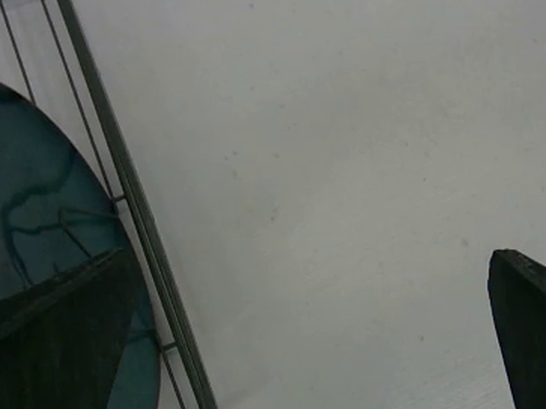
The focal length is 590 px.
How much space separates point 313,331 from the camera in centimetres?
41.1

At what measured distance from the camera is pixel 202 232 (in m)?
0.429

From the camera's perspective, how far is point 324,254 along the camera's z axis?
42.3cm

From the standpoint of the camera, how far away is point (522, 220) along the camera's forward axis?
1.393 feet

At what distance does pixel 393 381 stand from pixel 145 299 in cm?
17.8

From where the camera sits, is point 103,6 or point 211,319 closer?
point 211,319

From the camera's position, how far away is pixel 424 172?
0.436 m

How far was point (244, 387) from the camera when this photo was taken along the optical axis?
403mm

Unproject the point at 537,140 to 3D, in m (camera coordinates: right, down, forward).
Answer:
(0.206, -0.050, 0.439)

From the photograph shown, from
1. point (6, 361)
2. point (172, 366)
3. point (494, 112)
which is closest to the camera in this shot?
point (6, 361)

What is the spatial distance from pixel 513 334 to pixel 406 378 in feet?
0.960

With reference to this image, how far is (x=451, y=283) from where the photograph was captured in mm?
415

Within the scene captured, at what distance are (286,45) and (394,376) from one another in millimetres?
262

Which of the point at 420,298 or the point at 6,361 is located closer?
the point at 6,361

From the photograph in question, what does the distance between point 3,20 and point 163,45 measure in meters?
0.125

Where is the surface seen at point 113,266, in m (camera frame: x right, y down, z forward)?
(-0.037, 0.015, 0.142)

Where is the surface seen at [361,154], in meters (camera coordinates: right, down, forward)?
(0.067, -0.038, 0.440)

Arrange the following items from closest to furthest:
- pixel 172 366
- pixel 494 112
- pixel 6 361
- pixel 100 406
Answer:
pixel 6 361 → pixel 100 406 → pixel 172 366 → pixel 494 112

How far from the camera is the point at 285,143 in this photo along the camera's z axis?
1.456 ft

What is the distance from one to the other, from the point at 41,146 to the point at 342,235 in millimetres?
205

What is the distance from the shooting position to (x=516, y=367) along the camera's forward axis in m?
0.125

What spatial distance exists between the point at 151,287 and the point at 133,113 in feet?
0.433
